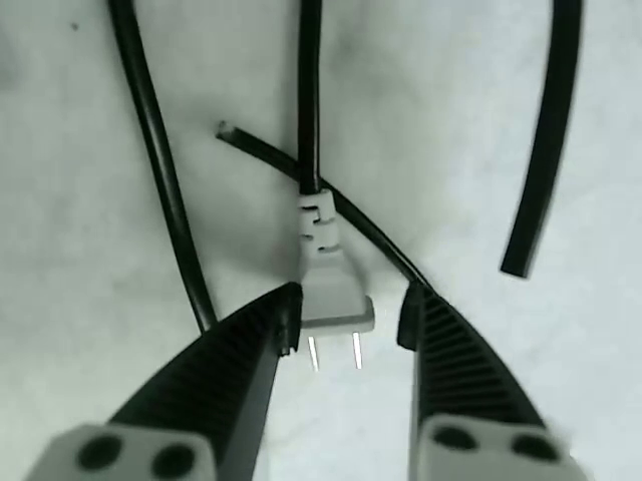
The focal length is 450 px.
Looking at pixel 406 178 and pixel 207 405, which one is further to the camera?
pixel 406 178

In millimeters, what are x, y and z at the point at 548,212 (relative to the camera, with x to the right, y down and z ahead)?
(61, -6, 120)

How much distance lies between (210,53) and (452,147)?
63mm

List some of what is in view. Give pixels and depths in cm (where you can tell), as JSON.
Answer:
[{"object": "long cable", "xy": [168, 188]}, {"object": "thinner black cable", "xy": [263, 150]}, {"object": "white two-prong plug", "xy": [326, 276], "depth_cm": 11.8}, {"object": "short cable", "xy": [542, 150]}]

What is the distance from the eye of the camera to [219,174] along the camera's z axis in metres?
0.111

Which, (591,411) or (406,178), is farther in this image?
(591,411)

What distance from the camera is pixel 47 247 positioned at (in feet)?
0.368

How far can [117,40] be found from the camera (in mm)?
97

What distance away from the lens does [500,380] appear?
9.0 centimetres

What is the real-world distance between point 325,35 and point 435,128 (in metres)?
0.035

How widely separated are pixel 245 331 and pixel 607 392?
13.1 cm

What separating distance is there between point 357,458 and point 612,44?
0.464ft

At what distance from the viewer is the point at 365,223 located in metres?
0.119

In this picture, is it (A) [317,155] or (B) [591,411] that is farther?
(B) [591,411]

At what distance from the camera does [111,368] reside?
12.7cm

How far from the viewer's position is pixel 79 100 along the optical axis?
101 millimetres

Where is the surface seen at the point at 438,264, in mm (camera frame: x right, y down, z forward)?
(35, 8, 129)

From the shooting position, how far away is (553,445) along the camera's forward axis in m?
0.073
